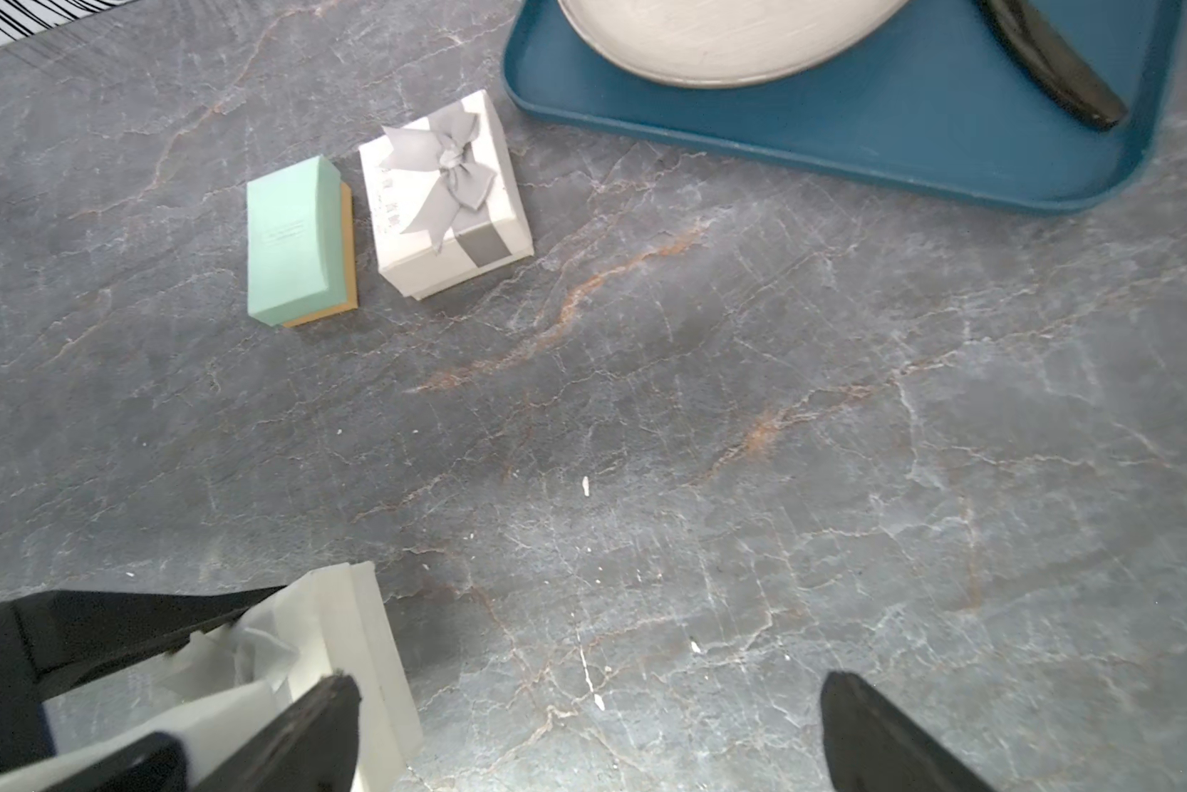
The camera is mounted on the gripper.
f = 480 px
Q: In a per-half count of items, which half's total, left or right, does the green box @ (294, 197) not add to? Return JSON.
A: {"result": "right"}
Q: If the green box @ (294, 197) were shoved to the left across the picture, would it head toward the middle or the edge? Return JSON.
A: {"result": "the edge"}
